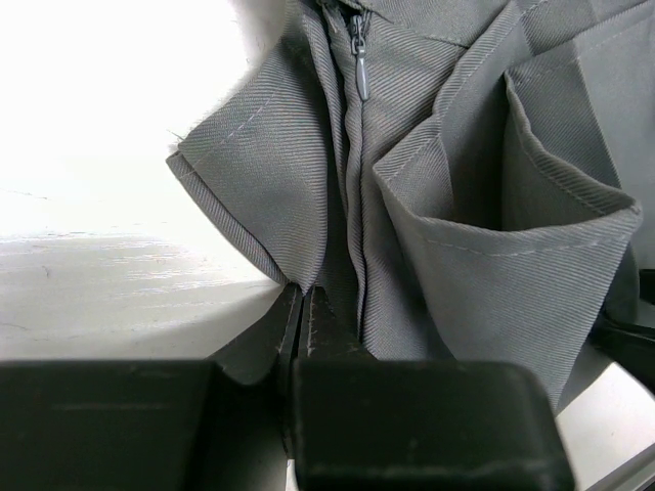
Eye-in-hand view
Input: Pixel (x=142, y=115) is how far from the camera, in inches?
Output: 4.5
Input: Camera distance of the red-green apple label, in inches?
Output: not visible
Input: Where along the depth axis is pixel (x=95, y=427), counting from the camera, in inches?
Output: 1.2
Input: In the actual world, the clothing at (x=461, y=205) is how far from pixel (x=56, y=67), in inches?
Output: 5.6
